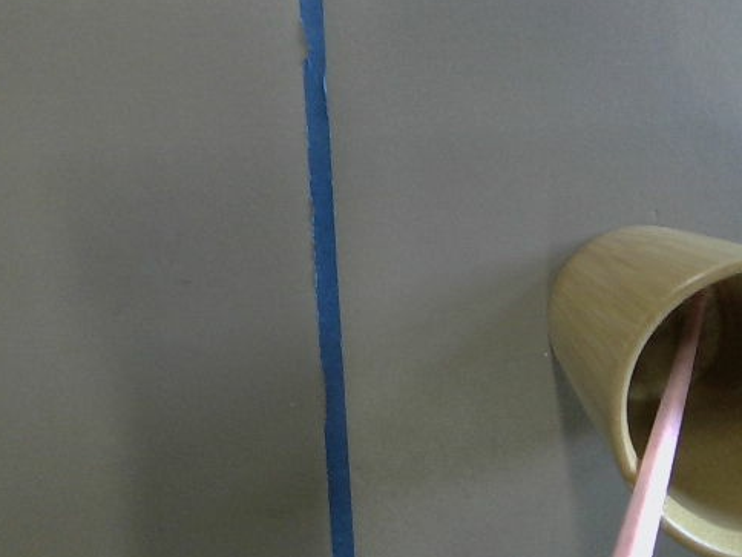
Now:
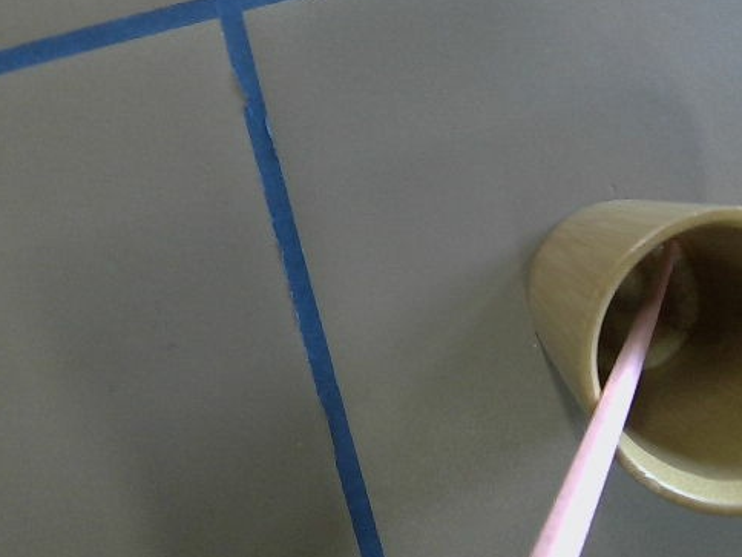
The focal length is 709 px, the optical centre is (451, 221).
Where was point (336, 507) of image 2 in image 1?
[317, 474]
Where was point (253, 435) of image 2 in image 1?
[249, 386]
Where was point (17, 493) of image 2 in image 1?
[3, 398]
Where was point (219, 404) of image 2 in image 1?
[222, 349]
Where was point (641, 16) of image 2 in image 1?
[719, 47]
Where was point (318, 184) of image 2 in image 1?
[362, 151]
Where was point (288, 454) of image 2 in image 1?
[280, 413]
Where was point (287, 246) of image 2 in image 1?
[320, 206]
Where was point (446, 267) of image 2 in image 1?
[474, 259]
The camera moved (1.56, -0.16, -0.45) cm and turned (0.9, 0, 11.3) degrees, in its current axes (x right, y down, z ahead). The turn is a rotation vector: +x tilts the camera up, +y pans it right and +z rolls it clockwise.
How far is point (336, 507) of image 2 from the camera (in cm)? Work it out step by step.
Match in image 1: (317, 474)
Lens distortion: small
With the camera's turn undone = (317, 474) rotated by (-0.9, 0, -11.3) degrees = (370, 508)
Disparity in x = 370 − 336 = 34 px
Pixels from centre = 370 − 451 = -81 px
Depth = (focal length × move right − pixels from centre × move ahead) / disparity = (709 × 1.56 − (-81) × (-0.45)) / 34 = (1106.04 − 36.45) / 34 = 1069.59 / 34 = 31.5 cm
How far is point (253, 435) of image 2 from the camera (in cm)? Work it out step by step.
Match in image 1: (249, 386)
Lens distortion: small
With the camera's turn undone = (249, 386) rotated by (-0.9, 0, -11.3) degrees = (286, 434)
Disparity in x = 286 − 253 = 33 px
Pixels from centre = 286 − 451 = -165 px
Depth = (focal length × move right − pixels from centre × move ahead) / disparity = (709 × 1.56 − (-165) × (-0.45)) / 33 = (1106.04 − 74.25) / 33 = 1031.79 / 33 = 31.3 cm
